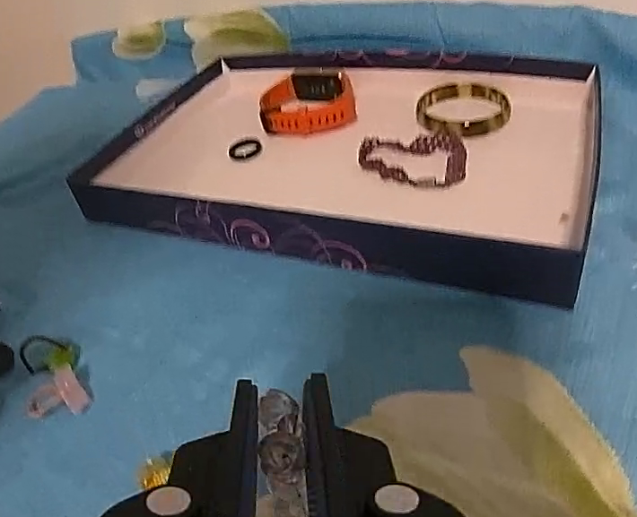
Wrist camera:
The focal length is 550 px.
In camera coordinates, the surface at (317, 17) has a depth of 0.454 m.
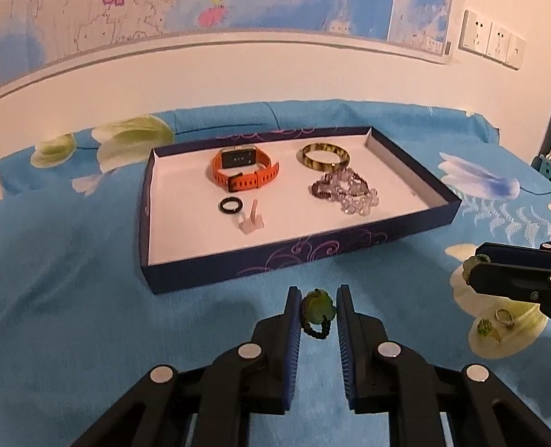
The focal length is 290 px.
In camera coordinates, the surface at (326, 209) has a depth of 0.280 m.
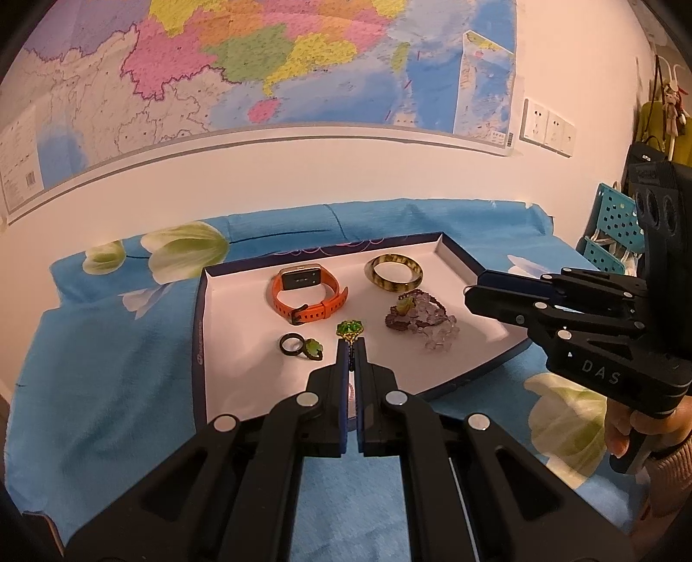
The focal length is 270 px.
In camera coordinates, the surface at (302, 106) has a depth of 0.265 m.
